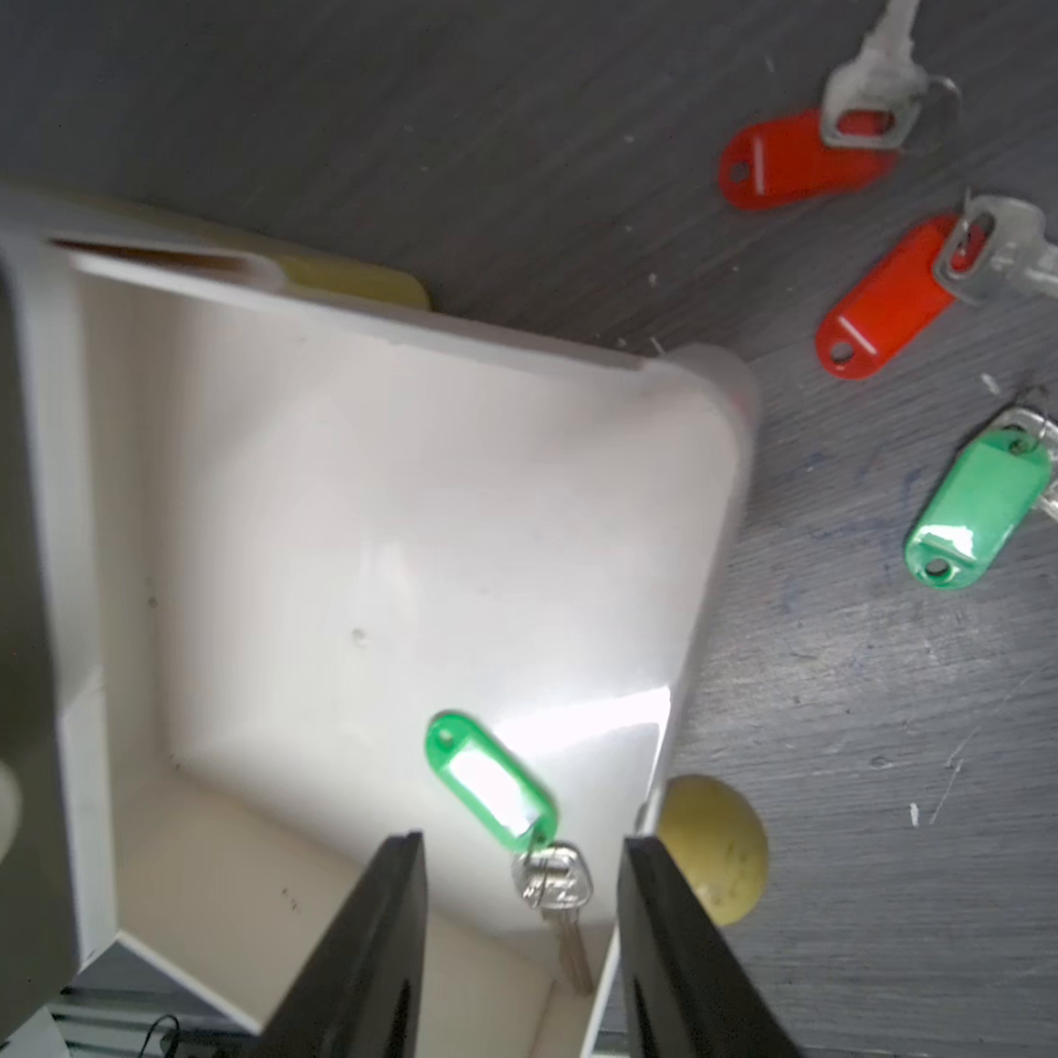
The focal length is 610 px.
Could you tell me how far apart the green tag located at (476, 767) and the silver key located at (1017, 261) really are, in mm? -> approx. 197 mm
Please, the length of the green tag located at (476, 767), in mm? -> approx. 49 mm
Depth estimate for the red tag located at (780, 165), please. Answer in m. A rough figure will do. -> approx. 0.18 m
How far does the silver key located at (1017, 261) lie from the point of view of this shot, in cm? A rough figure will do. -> approx. 16 cm
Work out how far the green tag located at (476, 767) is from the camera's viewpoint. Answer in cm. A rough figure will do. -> approx. 18 cm
